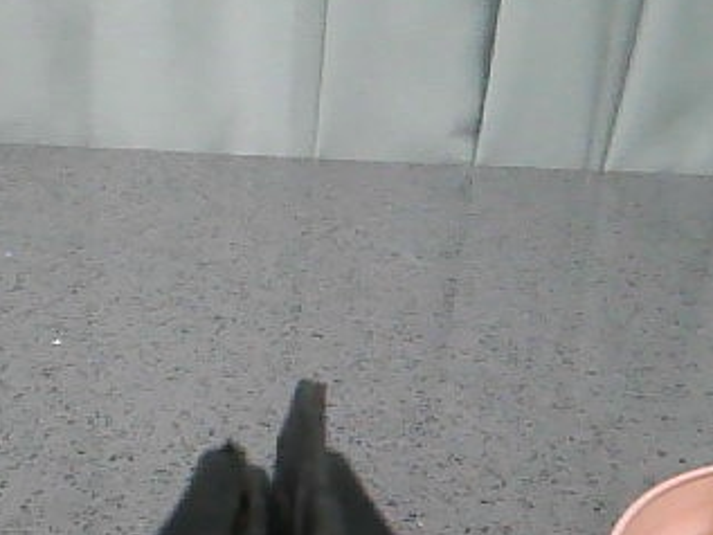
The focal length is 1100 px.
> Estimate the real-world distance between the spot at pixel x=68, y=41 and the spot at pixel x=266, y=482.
about 675 millimetres
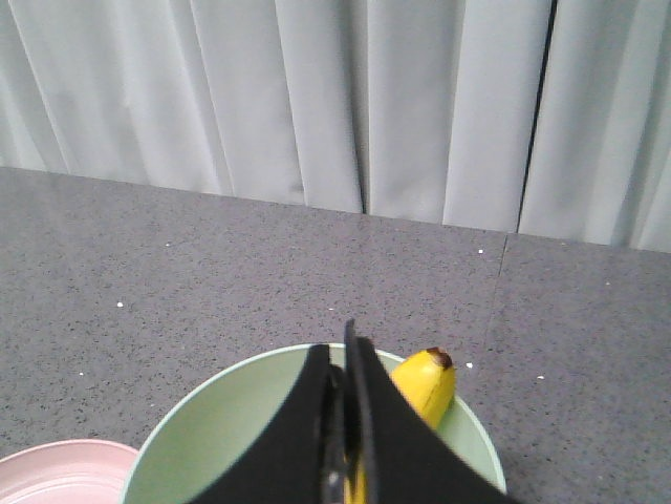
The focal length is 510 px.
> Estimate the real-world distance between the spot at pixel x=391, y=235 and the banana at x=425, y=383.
about 373 millimetres
